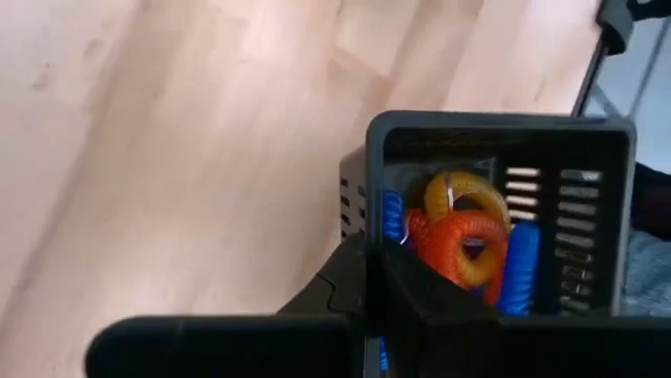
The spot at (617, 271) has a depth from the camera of 13.5 centimeters.
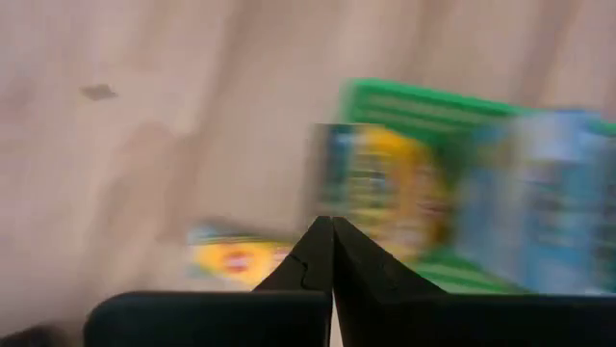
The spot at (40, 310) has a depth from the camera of 23.1 centimeters.
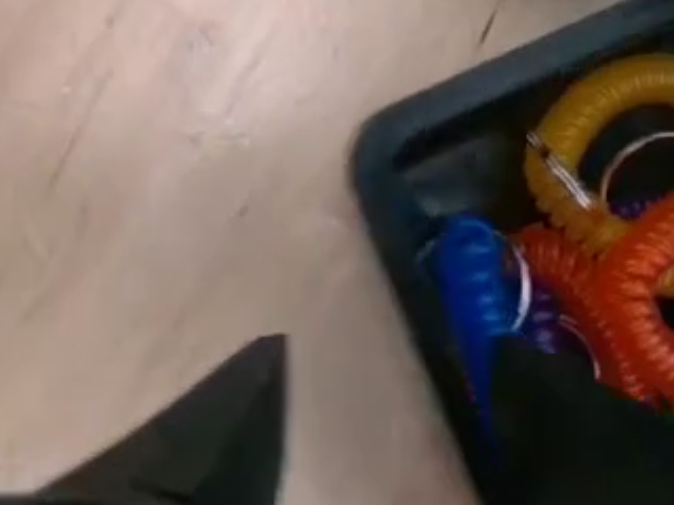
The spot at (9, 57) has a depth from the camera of 10.7 centimeters.
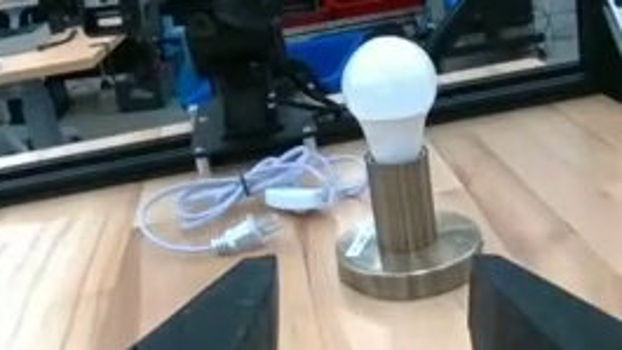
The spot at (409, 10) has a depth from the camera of 460.9 centimeters.
